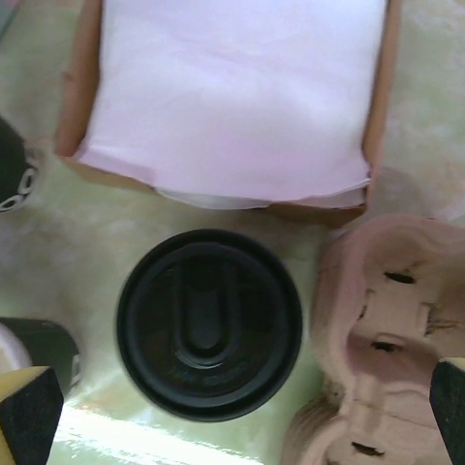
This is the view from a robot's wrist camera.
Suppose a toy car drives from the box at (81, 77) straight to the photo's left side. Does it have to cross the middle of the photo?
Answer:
No
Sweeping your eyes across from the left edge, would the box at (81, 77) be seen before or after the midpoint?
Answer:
Before
